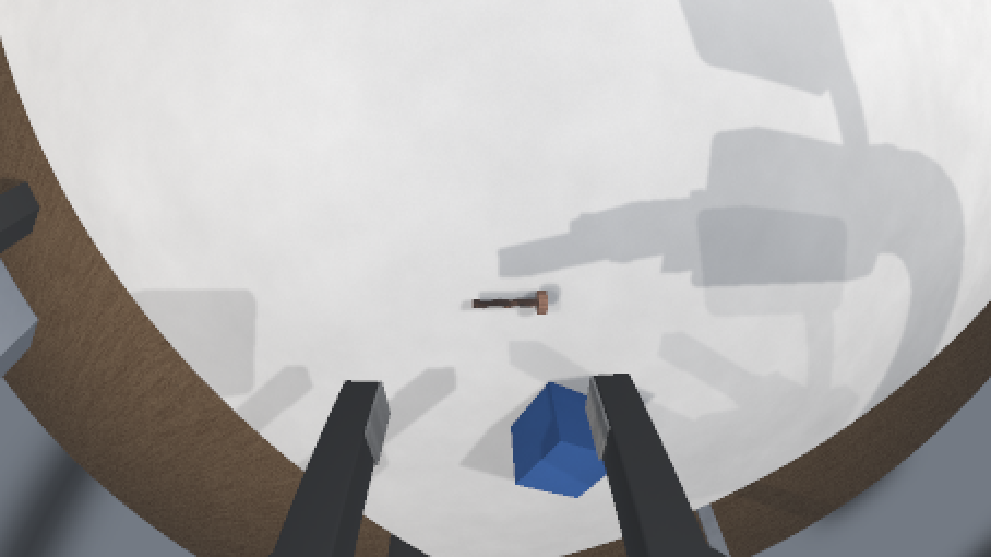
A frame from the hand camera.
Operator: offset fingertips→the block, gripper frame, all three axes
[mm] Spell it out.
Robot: right twenty-seven millimetres, down fifty-six millimetres and forward twenty-nine millimetres
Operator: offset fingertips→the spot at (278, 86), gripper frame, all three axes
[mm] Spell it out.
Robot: left seventy-two millimetres, up eighty millimetres and forward sixty millimetres
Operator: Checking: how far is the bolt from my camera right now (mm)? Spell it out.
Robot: one hundred fifty-three millimetres
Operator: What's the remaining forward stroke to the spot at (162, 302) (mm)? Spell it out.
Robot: sixty-two millimetres
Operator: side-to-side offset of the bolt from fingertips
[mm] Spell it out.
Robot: right fourteen millimetres
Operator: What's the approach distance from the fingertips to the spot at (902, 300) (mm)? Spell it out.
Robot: sixty-five millimetres
